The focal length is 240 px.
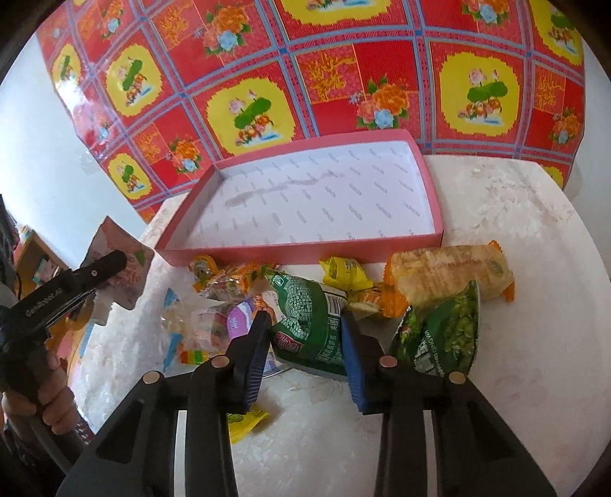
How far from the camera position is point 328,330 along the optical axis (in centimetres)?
10.4

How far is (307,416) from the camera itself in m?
0.12

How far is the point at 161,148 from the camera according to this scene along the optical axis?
0.974ft

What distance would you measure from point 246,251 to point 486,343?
0.623ft

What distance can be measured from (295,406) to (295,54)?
0.32 m

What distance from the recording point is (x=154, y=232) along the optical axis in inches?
12.34

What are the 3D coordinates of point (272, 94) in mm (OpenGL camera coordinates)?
(-40, 192, -229)

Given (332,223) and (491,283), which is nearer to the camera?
(491,283)

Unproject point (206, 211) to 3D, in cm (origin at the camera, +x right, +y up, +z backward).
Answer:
(-13.4, 6.0, -29.2)

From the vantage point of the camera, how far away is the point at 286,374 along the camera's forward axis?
0.14 meters

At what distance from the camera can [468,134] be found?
0.699 ft

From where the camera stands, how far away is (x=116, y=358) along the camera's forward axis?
183mm

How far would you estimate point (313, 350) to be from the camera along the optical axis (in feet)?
0.34

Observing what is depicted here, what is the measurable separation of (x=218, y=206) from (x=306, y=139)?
0.471 feet

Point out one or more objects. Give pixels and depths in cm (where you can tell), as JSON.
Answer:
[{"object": "tan cracker pack", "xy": [451, 271], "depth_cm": 12.5}, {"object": "pea bag", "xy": [454, 332], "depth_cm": 10.0}, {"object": "shallow pink tray", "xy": [305, 254], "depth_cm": 17.6}, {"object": "pale marbled table", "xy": [497, 382]}, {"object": "green bag", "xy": [309, 325], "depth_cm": 10.4}]

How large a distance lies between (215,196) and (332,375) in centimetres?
28.7

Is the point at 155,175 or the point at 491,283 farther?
the point at 155,175

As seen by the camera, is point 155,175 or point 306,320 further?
point 155,175
